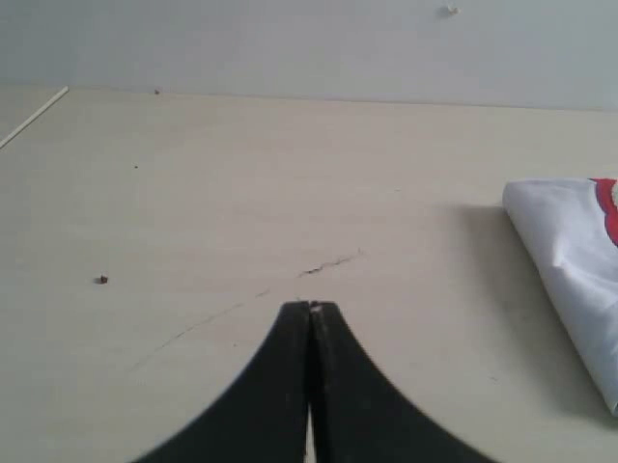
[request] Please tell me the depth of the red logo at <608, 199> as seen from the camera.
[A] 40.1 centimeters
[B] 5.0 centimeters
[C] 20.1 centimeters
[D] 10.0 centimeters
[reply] [A] 40.1 centimeters
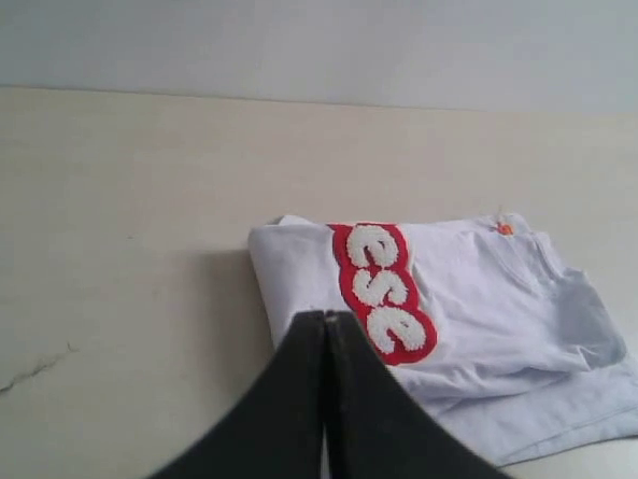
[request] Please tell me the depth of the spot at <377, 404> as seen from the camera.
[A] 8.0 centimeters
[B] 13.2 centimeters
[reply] [A] 8.0 centimeters
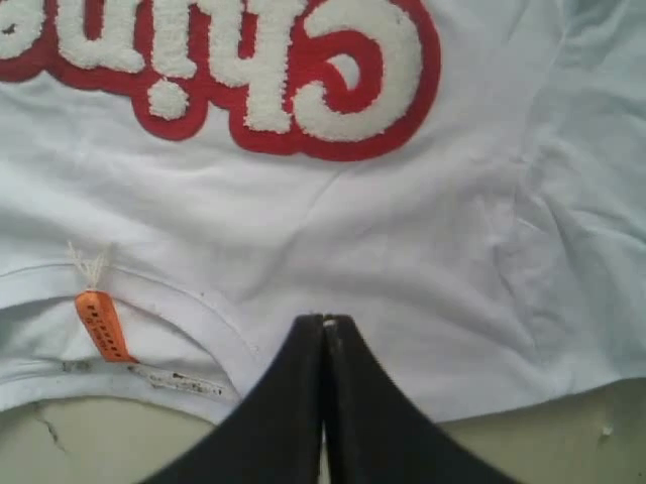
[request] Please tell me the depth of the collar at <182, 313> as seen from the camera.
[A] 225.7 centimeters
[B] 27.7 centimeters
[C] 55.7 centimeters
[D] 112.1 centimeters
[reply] [B] 27.7 centimeters
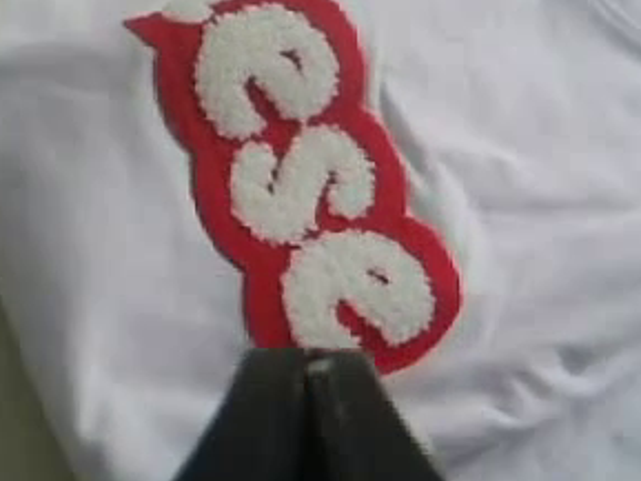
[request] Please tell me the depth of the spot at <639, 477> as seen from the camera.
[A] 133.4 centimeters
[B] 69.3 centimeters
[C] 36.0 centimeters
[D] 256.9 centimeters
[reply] [C] 36.0 centimeters
